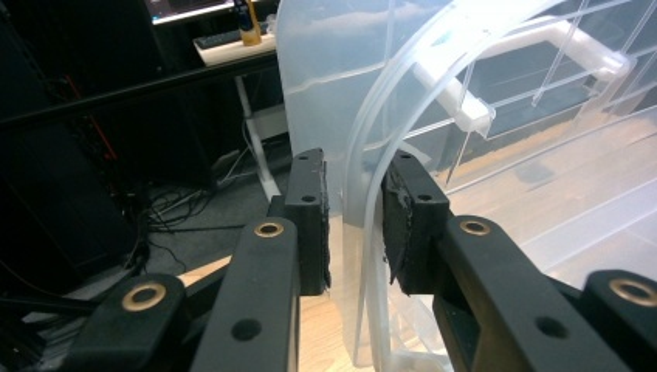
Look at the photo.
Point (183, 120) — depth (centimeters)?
I'd say 142.8 centimeters.

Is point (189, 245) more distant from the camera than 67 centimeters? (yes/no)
yes

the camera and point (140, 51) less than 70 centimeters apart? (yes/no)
no

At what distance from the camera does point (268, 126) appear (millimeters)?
Roughly 1659 millimeters.

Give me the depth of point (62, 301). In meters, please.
I'd say 1.070 meters.

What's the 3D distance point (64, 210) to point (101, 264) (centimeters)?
Approximately 27.5 centimeters.

